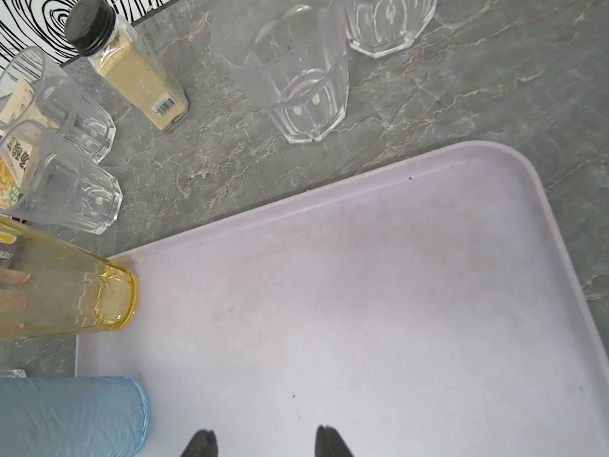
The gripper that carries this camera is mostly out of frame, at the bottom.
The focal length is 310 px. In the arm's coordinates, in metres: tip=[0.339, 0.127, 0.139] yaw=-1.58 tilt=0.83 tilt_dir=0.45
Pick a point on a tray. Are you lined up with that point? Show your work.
Tray: pixel (379, 306)
Going straight down, the gripper lands at: (343, 394)
Gap right in the image: about 0.028 m
Gap up in the image: about 0.053 m
Image right, in the arm's axes = (cos(yaw), sin(yaw)) = (cos(-1.58), sin(-1.58)) = (-0.009, -1.000)
Image up, in the arm's axes = (-sin(yaw), cos(yaw)) = (1.000, -0.009)
Move = gap right * image right + gap up * image up = 0.028 * (-0.009, -1.000) + 0.053 * (1.000, -0.009) = (0.053, -0.028) m
New position = tip + move = (0.339, 0.127) + (0.053, -0.028) = (0.392, 0.099) m
Distance to move = sqrt(0.053^2 + (-0.028)^2) = 0.060 m
Lined up (within 0.02 m)? 0.060 >= 0.02, so no
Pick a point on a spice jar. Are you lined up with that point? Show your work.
Spice jar: pixel (100, 34)
Going straight down, the gripper lands at: (343, 394)
Gap right in the image: about -0.148 m
Gap up in the image: about 0.250 m
Image right, in the arm's axes = (cos(yaw), sin(yaw)) = (cos(-1.58), sin(-1.58)) = (-0.009, -1.000)
Image up, in the arm's axes = (-sin(yaw), cos(yaw)) = (1.000, -0.009)
Move = gap right * image right + gap up * image up = -0.148 * (-0.009, -1.000) + 0.250 * (1.000, -0.009) = (0.251, 0.146) m
New position = tip + move = (0.339, 0.127) + (0.251, 0.146) = (0.590, 0.273) m
Distance to move = sqrt(0.251^2 + 0.146^2) = 0.290 m
Lined up (within 0.02 m)? 0.290 >= 0.02, so no
